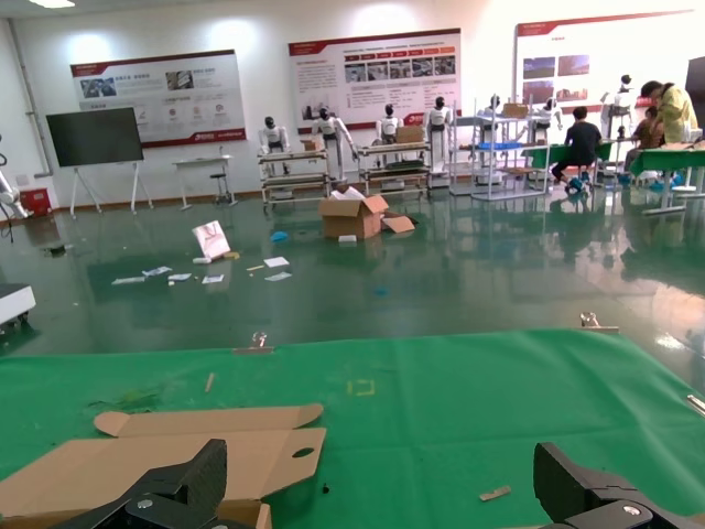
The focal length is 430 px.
estimated depth of the spot at x=679, y=201 = 5.30 m.
the spot at x=196, y=71 range from camera = 6.52 m.
Euclidean the spot at x=510, y=161–the spot at x=120, y=235 = 5.59 m.
the spot at x=418, y=274 to the spot at x=196, y=71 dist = 5.17 m.
